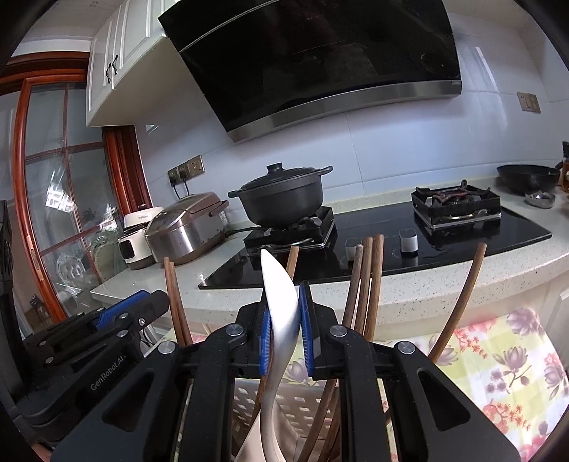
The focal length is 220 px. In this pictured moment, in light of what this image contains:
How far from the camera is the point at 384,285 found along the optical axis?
0.969 feet

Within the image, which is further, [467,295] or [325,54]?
[325,54]

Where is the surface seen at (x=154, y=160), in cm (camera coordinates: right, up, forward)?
(-75.8, 42.9, 105.6)

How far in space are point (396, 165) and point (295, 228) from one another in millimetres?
487

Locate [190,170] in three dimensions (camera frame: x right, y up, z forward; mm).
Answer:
(-478, 320, 991)

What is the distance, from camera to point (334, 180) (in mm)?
808

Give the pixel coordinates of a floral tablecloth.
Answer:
(508, 366)

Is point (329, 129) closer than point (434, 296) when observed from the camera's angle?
No

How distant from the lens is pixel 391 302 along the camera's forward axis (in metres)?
0.256

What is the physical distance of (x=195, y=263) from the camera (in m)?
0.683

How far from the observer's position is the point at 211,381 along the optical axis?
5.0cm

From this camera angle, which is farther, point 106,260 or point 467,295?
point 106,260

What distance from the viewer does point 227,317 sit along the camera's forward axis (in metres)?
0.360

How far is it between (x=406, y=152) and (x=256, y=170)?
23.81 inches

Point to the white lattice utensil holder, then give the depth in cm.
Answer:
(284, 401), 13.5 cm

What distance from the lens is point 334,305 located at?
292 millimetres

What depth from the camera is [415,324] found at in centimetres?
26.7

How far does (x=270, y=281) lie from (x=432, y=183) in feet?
2.739

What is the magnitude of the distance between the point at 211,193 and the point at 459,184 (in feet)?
3.181
